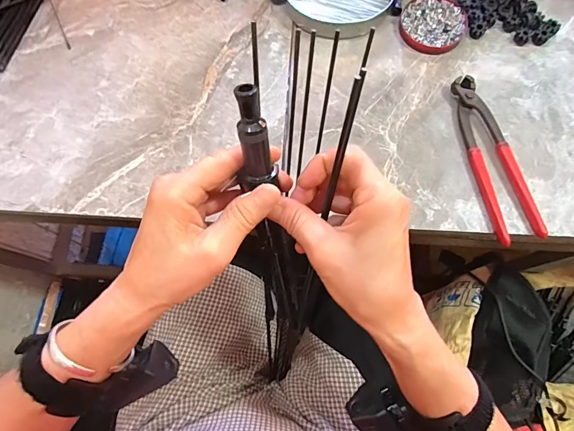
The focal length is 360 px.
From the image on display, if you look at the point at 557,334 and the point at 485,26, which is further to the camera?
the point at 557,334

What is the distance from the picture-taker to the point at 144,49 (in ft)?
1.531

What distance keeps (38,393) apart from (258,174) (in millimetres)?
210

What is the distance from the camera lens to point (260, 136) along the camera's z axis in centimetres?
22.6

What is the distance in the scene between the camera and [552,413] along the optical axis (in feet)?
1.663

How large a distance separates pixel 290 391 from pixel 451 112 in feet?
1.353

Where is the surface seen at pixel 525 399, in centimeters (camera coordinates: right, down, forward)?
(32.4, 25.0, 46.1)

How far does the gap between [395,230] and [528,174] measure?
0.907 ft

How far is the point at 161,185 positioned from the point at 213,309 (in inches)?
12.84

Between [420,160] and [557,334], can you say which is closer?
[420,160]

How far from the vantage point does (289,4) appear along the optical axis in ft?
1.567

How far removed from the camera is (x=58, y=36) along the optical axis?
0.476 meters

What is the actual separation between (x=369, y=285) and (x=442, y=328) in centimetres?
42.4

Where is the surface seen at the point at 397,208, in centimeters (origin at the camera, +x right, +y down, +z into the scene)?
(6.8, -0.4, 21.8)

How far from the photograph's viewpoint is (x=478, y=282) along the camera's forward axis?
1.883 feet

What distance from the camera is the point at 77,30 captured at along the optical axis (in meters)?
0.477

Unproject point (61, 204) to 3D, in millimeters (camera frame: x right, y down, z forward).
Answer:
(-244, -11, 401)

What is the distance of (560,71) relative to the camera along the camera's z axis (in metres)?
0.441

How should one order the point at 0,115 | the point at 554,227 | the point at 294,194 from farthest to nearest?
the point at 0,115 → the point at 554,227 → the point at 294,194

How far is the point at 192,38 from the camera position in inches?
18.65

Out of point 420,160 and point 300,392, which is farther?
point 300,392

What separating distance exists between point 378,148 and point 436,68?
0.135 meters

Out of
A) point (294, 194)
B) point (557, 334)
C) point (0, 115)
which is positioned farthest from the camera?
point (557, 334)
